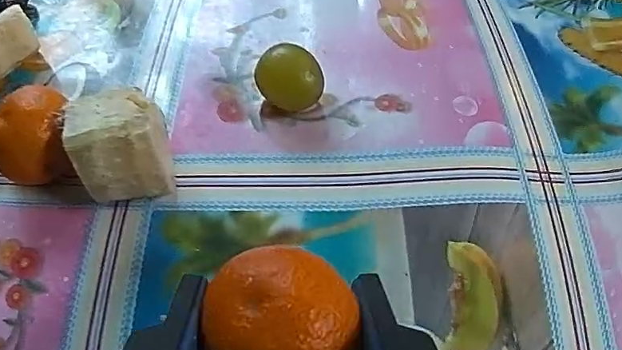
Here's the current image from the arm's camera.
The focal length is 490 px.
**Question:** Sweeping a ruler's edge top-to-bottom across the picture, which object does it meet first, the orange @ [280, 312] or the green fruit @ [289, 77]?
**Answer:** the green fruit

**Question:** Suppose scene points in front of the lens get negative z values. Which object's z is the minimum of the two, the orange @ [280, 312] or the green fruit @ [289, 77]?
**Answer:** the green fruit

**Question:** If a flash went off at the camera, which object would its light reach last, the orange @ [280, 312] or the green fruit @ [289, 77]?
**Answer:** the green fruit

